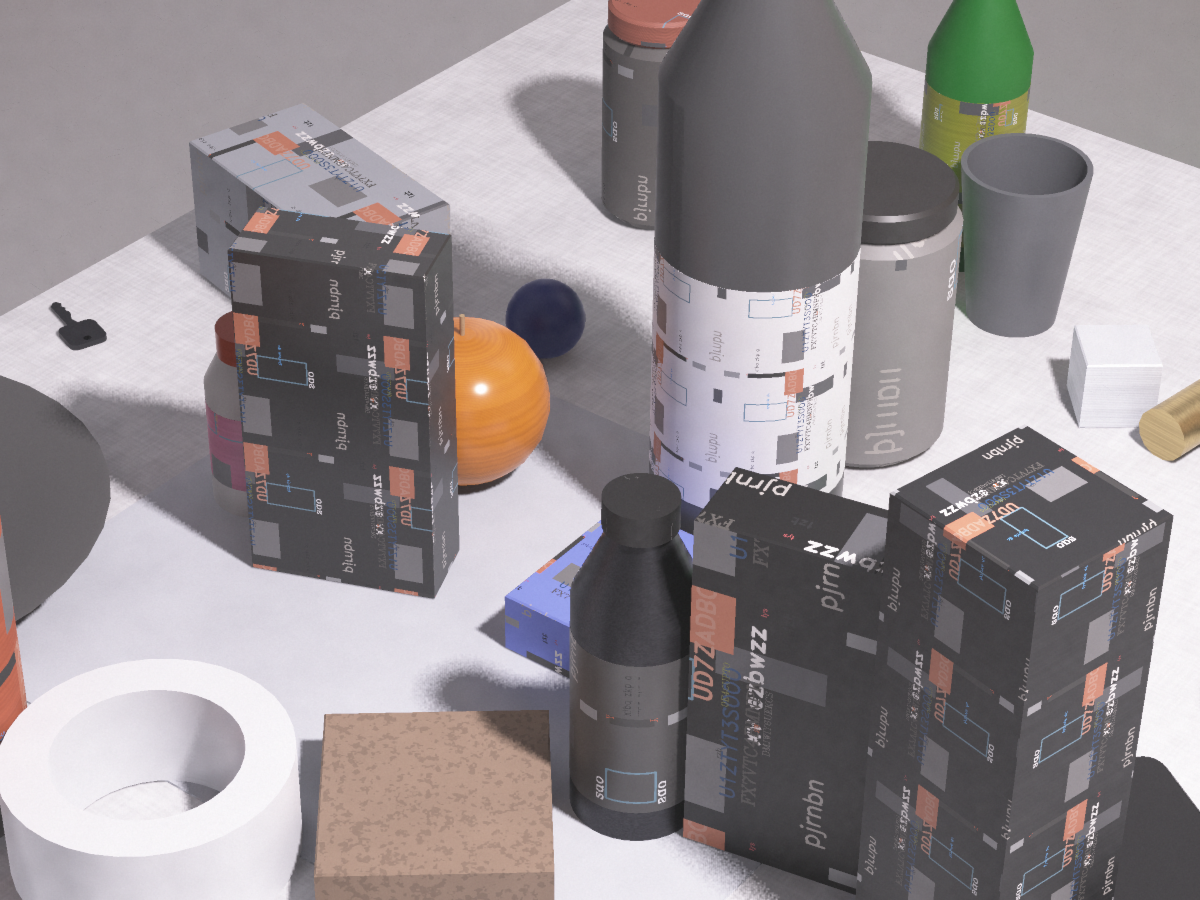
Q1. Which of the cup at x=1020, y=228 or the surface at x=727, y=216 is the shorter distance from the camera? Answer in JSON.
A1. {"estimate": "surface at x=727, y=216"}

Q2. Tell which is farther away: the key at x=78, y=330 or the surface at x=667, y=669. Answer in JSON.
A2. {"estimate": "key at x=78, y=330"}

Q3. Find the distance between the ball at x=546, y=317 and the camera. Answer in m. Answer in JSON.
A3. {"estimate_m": 1.37}

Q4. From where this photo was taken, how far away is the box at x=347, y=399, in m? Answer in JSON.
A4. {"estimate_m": 1.19}

